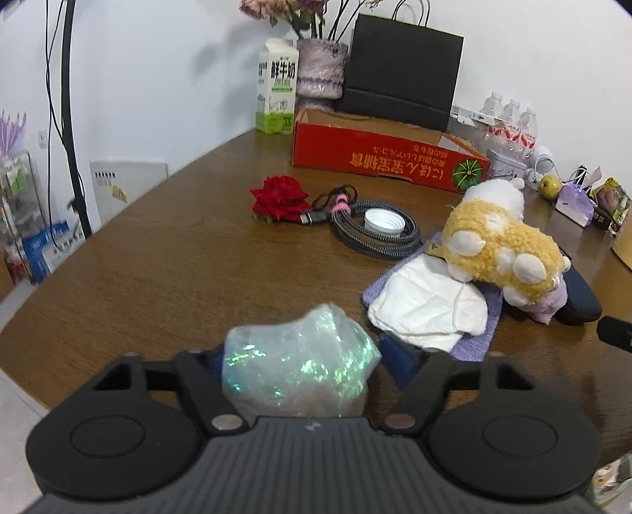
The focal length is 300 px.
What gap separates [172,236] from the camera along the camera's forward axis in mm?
248

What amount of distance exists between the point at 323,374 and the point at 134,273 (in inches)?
7.12

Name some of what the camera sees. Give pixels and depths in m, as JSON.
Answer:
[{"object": "wooden table", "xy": [158, 269], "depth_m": 0.210}, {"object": "red cardboard tray", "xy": [379, 158], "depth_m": 0.420}]

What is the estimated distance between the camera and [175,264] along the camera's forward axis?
8.54 inches

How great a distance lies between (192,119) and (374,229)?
785mm

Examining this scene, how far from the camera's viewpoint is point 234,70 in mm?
683

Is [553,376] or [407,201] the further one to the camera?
[407,201]

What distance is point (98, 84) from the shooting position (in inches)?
27.80

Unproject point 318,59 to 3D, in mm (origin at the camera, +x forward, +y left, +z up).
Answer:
(546, -9, 458)

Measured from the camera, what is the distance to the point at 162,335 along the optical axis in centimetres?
16.1

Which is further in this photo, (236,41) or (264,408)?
(236,41)

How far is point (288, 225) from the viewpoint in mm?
283

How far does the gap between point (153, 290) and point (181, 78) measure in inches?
32.65

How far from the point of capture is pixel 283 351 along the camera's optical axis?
104mm

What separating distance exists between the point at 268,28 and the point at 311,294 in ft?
2.550

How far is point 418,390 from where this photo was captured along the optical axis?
73 millimetres

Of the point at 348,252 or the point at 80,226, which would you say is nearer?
the point at 348,252

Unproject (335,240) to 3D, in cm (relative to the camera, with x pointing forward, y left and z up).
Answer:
(27.0, -1.9, 2.1)
